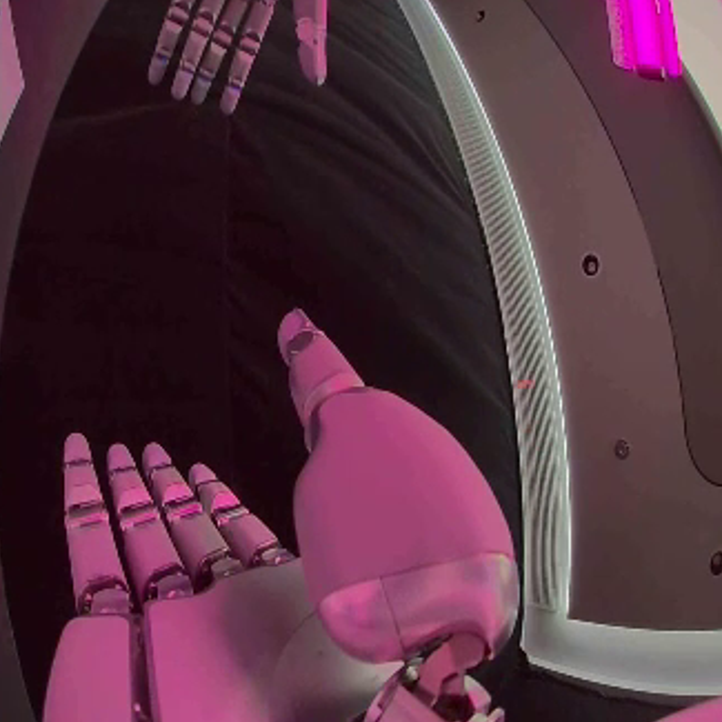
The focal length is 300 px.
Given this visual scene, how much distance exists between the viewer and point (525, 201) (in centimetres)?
121.3

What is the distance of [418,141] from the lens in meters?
1.096

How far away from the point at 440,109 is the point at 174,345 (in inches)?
63.25

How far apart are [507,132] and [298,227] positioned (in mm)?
1246

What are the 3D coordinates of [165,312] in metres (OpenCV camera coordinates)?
(-0.302, -0.067, 0.399)

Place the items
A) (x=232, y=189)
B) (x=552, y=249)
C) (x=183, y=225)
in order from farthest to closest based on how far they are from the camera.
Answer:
(x=552, y=249)
(x=232, y=189)
(x=183, y=225)

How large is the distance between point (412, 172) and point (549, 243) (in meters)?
0.659

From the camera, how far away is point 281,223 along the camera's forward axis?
59.5 cm

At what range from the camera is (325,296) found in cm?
62.9

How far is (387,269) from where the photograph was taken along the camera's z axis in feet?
2.551

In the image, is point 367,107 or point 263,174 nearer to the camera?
point 263,174

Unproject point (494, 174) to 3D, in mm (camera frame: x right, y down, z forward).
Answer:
(660, -707, 1297)

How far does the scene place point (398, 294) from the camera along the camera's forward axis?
0.786m

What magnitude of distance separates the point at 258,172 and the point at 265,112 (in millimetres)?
189

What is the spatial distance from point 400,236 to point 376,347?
1.025 ft

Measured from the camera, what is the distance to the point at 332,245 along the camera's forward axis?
2.205 feet

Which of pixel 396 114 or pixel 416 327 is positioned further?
pixel 396 114

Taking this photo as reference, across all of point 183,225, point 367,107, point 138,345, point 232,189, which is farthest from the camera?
point 367,107

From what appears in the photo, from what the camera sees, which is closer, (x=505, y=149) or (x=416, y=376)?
(x=416, y=376)

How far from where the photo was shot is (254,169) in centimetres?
58.2

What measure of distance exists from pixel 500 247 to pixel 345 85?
0.845 meters

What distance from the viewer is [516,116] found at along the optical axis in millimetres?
1206

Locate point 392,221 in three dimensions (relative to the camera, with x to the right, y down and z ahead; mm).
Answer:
(97, -321, 838)
